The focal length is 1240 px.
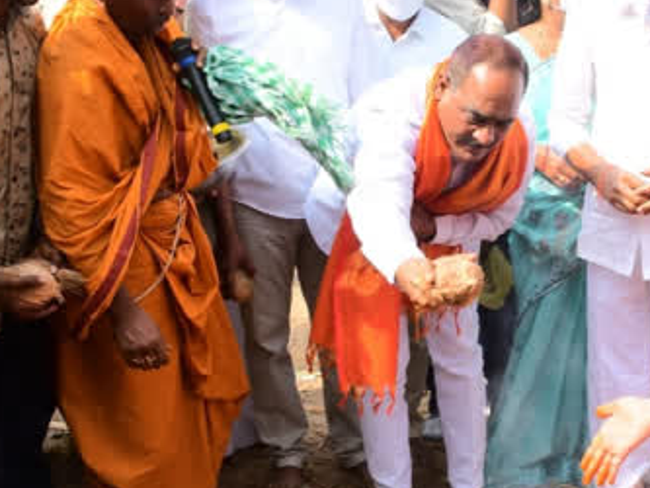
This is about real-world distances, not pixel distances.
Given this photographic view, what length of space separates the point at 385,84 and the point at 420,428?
1.74 m

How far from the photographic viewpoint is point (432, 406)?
569 cm

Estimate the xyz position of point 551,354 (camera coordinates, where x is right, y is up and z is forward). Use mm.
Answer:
(928, -454, 5016)

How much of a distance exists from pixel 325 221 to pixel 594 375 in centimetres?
120

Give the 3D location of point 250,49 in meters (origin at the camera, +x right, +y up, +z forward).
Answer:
(-0.29, 0.76, 4.96)

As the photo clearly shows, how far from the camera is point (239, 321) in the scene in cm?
522

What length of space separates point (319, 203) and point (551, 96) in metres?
1.09

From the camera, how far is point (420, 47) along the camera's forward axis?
527cm

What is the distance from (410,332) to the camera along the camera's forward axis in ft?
15.7

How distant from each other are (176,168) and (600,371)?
177 cm

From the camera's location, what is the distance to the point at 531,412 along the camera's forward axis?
5007 mm

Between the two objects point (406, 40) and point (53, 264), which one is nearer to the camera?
point (53, 264)

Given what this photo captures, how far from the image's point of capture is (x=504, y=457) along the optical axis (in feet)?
16.5

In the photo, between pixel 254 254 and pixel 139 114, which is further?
pixel 254 254

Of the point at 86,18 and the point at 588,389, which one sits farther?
the point at 588,389

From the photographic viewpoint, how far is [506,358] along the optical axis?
5.33 meters

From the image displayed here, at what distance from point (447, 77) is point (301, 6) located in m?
0.99

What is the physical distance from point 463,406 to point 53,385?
4.92ft

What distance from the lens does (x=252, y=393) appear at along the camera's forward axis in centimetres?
514

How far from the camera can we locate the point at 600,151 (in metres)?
4.53

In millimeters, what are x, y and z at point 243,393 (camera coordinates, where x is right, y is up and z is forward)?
(-291, -540, 4538)
